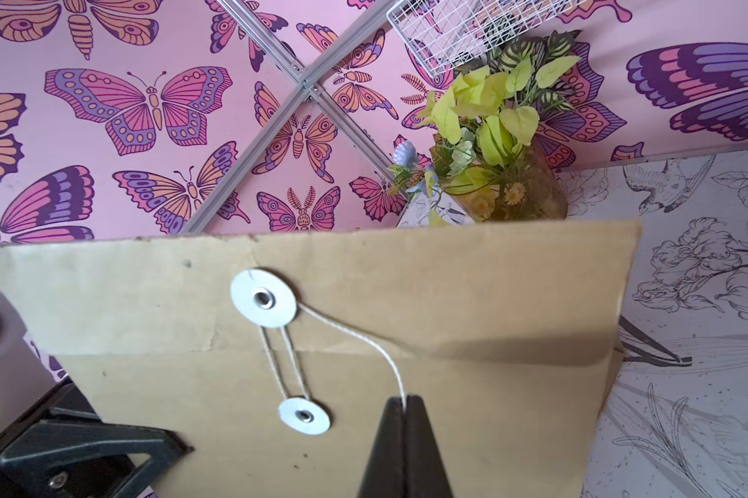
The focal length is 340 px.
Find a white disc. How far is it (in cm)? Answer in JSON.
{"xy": [303, 415], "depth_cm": 14.7}
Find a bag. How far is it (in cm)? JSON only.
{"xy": [489, 305], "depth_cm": 10.2}
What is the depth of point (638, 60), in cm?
44.4
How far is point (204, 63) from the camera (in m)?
0.723
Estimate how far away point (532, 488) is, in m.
0.136
